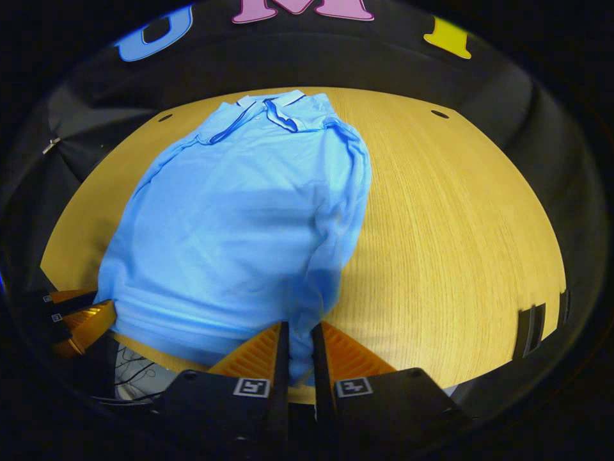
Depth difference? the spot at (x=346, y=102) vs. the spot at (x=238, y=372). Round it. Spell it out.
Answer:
Thirty-three centimetres
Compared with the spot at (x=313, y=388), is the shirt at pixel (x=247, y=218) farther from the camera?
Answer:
Yes
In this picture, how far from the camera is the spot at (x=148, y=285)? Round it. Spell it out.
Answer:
Fifteen centimetres
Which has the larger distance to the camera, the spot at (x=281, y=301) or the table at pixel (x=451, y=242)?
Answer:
The table at pixel (x=451, y=242)
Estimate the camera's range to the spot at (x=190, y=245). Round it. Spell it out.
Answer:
Eighteen centimetres
